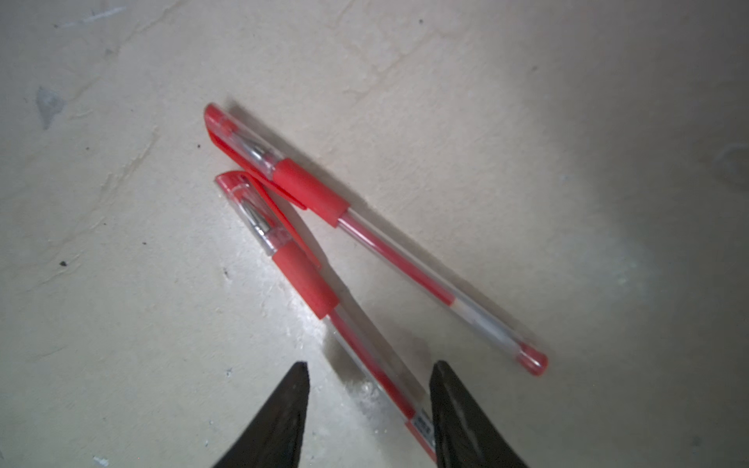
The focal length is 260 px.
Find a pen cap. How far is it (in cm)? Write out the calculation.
Pixel: (253, 210)
Edges: (225, 172), (281, 248)
Apparent span = √((281 − 225)² + (248 − 172)²) = 94 px
Real span ≈ 3.7 cm
Depth = focal length × real span ÷ apparent span = 260 × 3.7 ÷ 94 = 10.2 cm
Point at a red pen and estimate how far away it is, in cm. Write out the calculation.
Pixel: (266, 164)
Edges: (204, 120), (545, 368)
Apparent span = √((545 − 204)² + (368 − 120)²) = 422 px
Real span ≈ 15.2 cm
Depth = focal length × real span ÷ apparent span = 260 × 15.2 ÷ 422 = 9.4 cm
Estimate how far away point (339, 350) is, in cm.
10.9
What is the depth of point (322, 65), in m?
0.101
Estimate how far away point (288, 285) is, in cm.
11.1
